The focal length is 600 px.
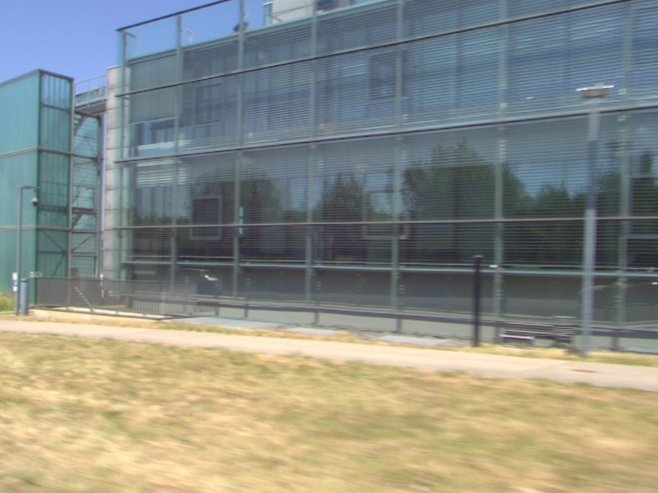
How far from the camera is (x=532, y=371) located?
8.93 meters

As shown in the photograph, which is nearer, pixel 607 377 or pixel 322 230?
pixel 607 377

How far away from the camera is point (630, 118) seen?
43.3ft

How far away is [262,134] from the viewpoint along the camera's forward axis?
17980 mm

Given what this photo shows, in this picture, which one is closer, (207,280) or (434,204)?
(434,204)

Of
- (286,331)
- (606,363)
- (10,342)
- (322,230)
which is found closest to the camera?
(606,363)

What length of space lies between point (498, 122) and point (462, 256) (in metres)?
3.11

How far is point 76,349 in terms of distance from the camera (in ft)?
32.9

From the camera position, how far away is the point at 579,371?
913 centimetres

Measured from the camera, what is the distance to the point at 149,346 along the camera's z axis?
10.5 meters

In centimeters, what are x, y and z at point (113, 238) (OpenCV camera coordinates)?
(-776, -29, 2117)

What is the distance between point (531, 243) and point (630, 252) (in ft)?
6.44

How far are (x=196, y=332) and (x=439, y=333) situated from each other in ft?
19.4

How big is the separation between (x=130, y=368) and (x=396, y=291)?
8.64m

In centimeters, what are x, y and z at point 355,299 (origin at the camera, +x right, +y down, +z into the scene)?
(71, 141, 1635)

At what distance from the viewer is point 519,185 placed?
48.4ft

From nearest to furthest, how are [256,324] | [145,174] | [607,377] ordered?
[607,377], [256,324], [145,174]

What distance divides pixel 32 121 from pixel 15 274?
731 centimetres

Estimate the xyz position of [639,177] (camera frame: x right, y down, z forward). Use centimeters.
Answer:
(655, -141, 1307)

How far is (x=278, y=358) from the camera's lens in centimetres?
935

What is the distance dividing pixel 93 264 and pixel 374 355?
2234 centimetres

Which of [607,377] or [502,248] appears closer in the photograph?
[607,377]

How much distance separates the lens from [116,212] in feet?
69.5
